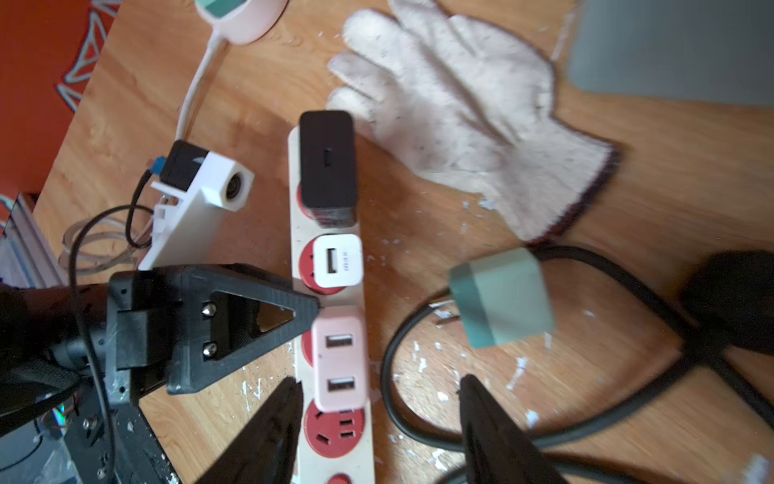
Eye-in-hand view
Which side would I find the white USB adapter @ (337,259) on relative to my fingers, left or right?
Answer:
left
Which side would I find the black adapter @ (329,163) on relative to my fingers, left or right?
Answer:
left
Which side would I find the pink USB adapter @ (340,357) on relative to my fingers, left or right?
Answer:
left
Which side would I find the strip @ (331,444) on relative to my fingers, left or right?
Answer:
left
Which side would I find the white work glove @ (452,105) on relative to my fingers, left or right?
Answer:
right
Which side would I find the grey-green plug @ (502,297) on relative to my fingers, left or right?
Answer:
right
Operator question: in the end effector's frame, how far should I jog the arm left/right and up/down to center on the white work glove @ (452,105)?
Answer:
right: 0.045 m, then up: 0.080 m
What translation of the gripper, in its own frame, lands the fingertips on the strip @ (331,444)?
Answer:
left: 0.027 m, then down: 0.076 m, then forward: 0.024 m
